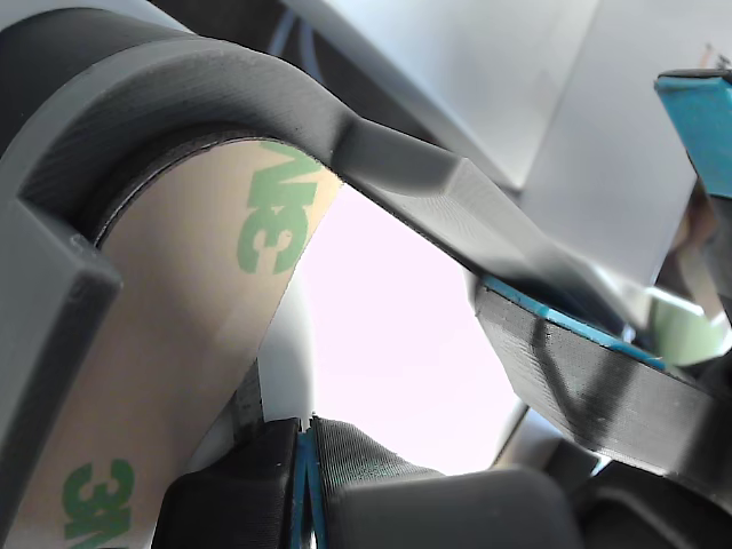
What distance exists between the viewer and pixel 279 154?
10.2 centimetres

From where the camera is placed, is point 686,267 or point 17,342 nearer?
point 17,342

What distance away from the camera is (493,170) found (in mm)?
323

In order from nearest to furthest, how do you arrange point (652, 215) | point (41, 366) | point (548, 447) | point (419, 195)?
point (41, 366)
point (419, 195)
point (548, 447)
point (652, 215)

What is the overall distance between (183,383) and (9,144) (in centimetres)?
4.2

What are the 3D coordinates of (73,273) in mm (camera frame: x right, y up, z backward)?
(-30, 2, -72)

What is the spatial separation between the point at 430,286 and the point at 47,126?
0.249 feet

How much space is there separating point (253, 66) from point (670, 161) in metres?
0.242

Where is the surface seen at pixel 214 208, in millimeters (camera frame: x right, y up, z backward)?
(-21, 11, -98)

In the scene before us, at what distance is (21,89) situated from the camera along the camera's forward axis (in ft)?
0.327

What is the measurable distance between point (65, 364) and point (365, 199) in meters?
0.058

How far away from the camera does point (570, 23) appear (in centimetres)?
31.8

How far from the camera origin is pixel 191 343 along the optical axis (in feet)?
0.343

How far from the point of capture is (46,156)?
3.34 inches

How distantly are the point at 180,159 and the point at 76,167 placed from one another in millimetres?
13

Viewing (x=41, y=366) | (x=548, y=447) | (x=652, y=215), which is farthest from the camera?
(x=652, y=215)

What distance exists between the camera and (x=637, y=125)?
1.018ft

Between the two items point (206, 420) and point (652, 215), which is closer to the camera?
point (206, 420)

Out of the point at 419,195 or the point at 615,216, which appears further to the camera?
the point at 615,216

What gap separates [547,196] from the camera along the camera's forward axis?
333mm

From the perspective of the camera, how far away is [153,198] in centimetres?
9.1

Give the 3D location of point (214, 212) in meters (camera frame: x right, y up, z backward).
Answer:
(-0.021, 0.010, -0.098)
